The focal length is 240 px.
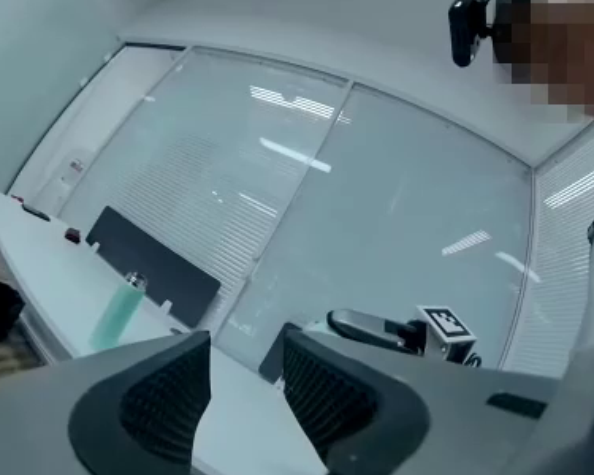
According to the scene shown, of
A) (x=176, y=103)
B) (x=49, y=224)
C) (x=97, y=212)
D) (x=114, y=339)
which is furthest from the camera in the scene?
(x=176, y=103)

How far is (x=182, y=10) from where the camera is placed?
165.9cm

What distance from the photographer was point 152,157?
119.3 centimetres

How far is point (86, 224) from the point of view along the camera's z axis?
42.14 inches

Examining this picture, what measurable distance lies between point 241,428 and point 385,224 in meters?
0.989

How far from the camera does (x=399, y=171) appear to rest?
3.975 ft

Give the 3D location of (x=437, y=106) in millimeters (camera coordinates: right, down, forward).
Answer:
(918, -793, 1322)

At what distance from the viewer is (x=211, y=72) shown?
4.558 feet

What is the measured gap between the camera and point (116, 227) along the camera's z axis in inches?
40.97

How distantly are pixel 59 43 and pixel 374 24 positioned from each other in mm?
2665

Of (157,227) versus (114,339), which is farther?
(157,227)

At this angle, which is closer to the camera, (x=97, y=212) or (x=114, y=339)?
(x=114, y=339)

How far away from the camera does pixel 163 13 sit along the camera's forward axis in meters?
1.663

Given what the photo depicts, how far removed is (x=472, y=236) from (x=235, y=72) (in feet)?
5.748

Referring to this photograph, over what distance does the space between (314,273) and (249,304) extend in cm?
31.6

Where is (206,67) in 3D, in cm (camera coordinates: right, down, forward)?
(-61.6, -124.3, 140.4)

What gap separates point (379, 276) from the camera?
1.070 m
